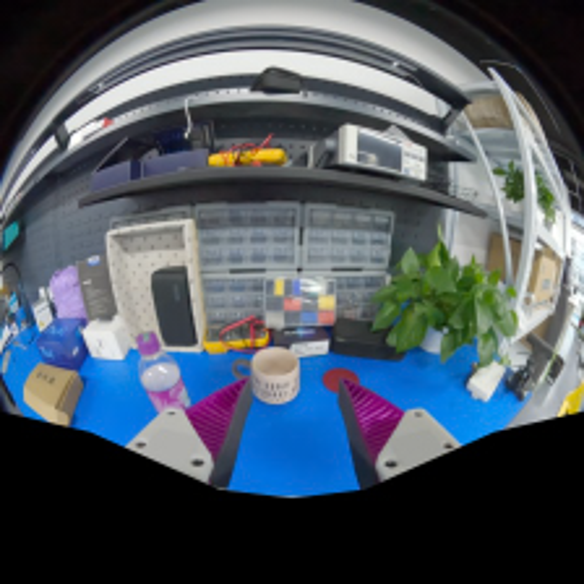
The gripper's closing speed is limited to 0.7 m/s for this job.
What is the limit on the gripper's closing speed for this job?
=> 0.7 m/s
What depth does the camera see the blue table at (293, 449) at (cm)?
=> 33.0 centimetres.
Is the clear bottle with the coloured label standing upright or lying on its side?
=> Standing upright
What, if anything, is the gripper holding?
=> The gripper isn't holding anything.
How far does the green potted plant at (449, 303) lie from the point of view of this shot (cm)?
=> 46.2 centimetres.
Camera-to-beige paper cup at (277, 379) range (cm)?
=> 39.7 centimetres.
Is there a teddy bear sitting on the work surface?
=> No, there isn't.
